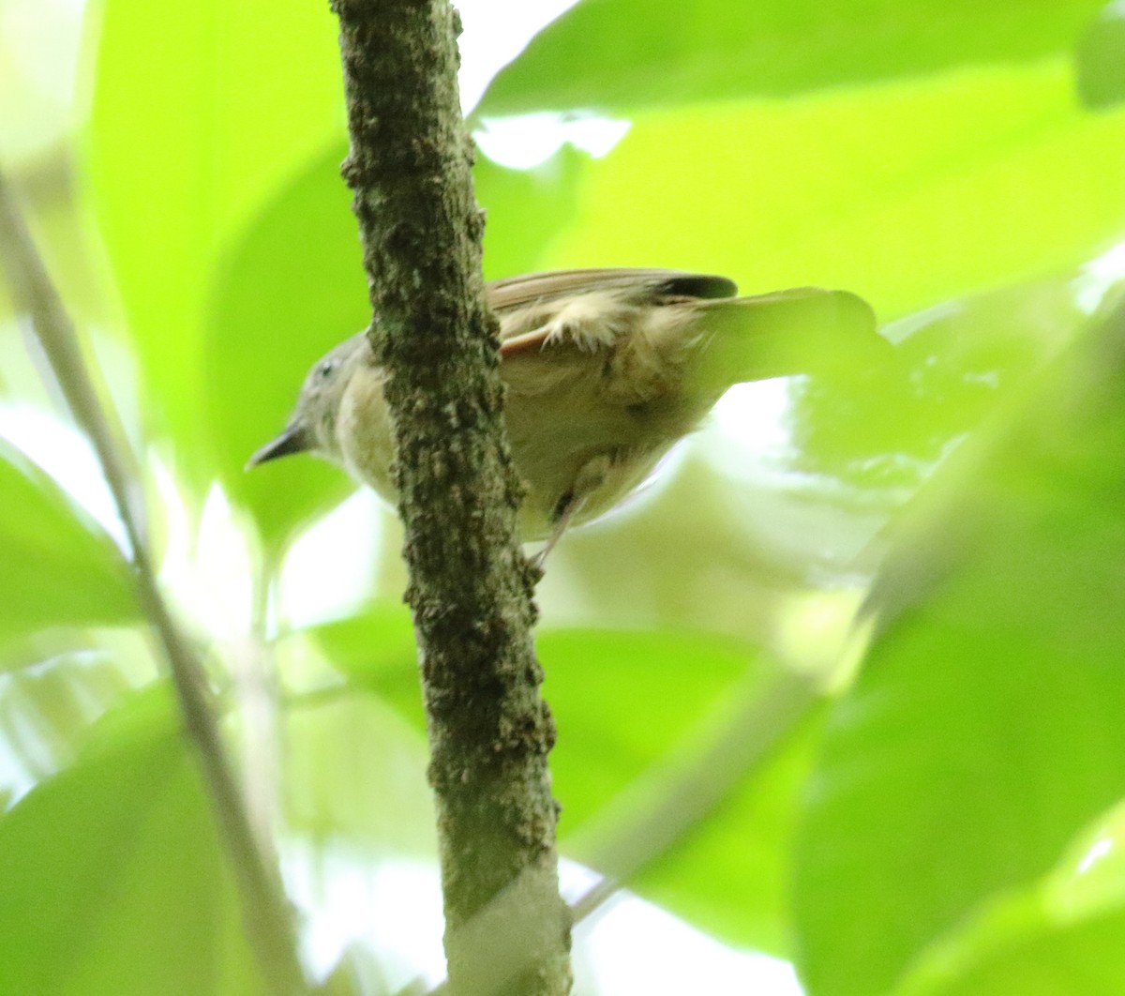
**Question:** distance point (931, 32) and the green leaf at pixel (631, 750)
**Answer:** approx. 180 mm

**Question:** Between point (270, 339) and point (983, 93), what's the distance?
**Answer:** approx. 172 mm

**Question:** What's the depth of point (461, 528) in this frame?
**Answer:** approx. 379 mm

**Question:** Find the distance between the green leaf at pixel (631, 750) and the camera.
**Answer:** approx. 439 mm

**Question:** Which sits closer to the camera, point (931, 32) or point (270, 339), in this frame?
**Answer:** point (931, 32)

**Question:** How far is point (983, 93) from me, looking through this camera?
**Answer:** approx. 364 mm

